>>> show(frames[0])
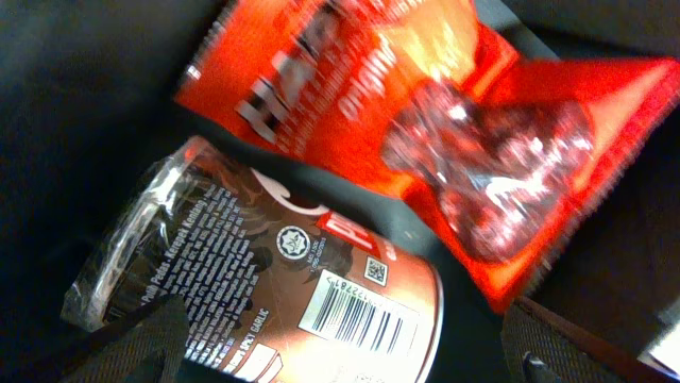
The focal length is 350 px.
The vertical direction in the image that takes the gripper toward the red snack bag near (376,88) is up.
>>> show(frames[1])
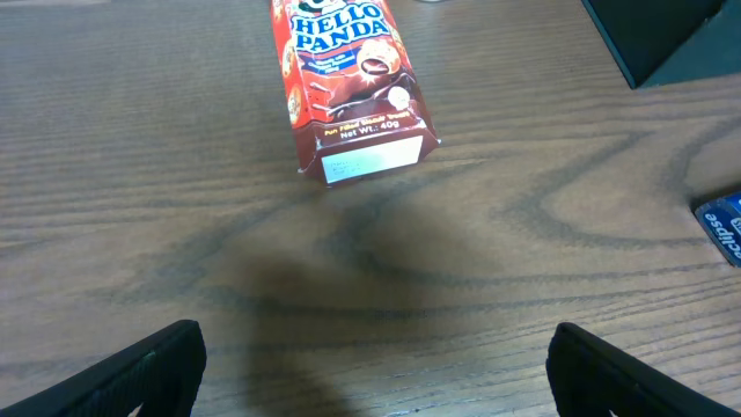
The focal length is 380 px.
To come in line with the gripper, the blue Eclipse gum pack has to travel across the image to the left.
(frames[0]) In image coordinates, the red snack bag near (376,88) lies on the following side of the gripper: right.
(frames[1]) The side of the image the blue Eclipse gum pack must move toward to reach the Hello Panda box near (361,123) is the left.
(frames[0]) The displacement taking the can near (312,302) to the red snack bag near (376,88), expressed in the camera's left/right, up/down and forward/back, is 2.0 cm right, 6.6 cm up and 0.3 cm forward.
